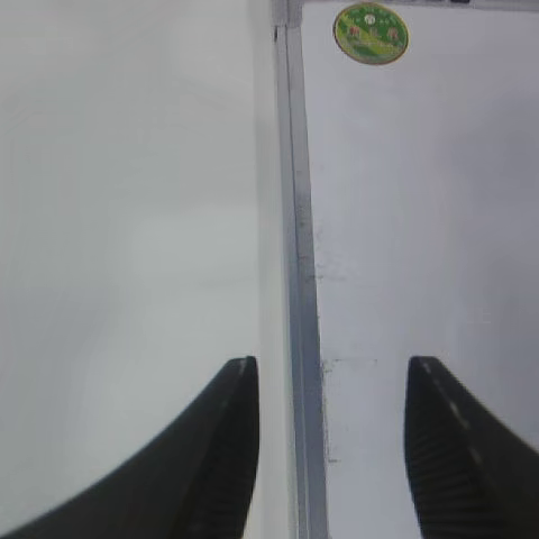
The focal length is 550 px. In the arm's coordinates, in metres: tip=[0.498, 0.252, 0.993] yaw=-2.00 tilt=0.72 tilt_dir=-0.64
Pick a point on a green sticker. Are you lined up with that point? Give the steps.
Green sticker: at (370, 33)
Where the gripper would land if lowered straight down: (265, 423)
Error right in the picture ≈ 0.062 m
Error up in the picture ≈ 0.264 m
Picture right, in the arm's axes = (cos(yaw), sin(yaw)) = (cos(-2.00), sin(-2.00)) = (-0.416, -0.909)
Picture up, in the arm's axes = (-sin(yaw), cos(yaw)) = (0.909, -0.416)
Move = error right * picture right + error up * picture up = 0.062 * (-0.416, -0.909) + 0.264 * (0.909, -0.416) = (0.214, -0.166) m
Goal = tip + move = (0.498, 0.252) + (0.214, -0.166) = (0.712, 0.086) m
Distance to move = sqrt(0.214^2 + (-0.166)^2) = 0.271 m
Lined up (within 0.02 m)? 0.271 >= 0.02, so no
